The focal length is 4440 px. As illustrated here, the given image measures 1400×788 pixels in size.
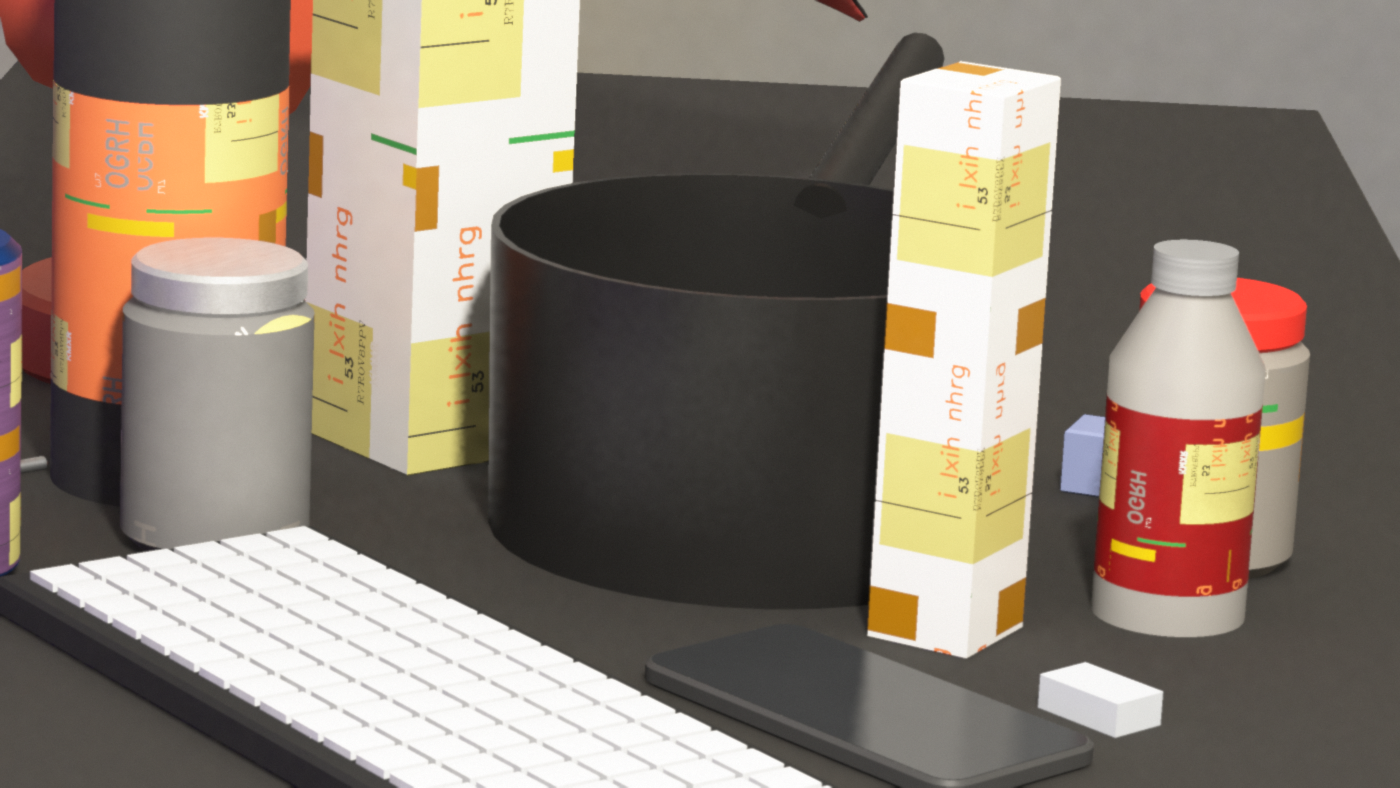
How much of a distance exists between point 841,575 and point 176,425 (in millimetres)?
244

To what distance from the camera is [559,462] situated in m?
1.600

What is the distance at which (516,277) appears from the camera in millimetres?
1605

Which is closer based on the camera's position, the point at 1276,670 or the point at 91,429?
the point at 1276,670

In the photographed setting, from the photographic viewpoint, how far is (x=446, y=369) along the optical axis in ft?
5.655

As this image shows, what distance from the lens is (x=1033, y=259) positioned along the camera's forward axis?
1.531 m

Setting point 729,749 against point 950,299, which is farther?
point 950,299

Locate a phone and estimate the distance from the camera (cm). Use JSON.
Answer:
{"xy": [868, 711], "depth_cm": 146.0}

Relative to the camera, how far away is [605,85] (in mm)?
2476

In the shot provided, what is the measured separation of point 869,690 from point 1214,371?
179 mm

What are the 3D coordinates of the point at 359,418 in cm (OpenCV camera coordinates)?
(-13.4, 1.0, 174.5)

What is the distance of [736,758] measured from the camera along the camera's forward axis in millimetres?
1385

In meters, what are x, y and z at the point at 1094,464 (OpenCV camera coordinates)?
(0.154, 0.028, 1.737)

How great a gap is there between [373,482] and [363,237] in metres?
0.096

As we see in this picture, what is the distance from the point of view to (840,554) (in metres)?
1.585

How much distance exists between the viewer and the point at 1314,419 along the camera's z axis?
6.127 ft

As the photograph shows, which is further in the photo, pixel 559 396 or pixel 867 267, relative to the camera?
pixel 867 267

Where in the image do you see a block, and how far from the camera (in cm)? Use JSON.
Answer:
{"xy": [1100, 699], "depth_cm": 147.4}

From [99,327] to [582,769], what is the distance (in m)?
0.368
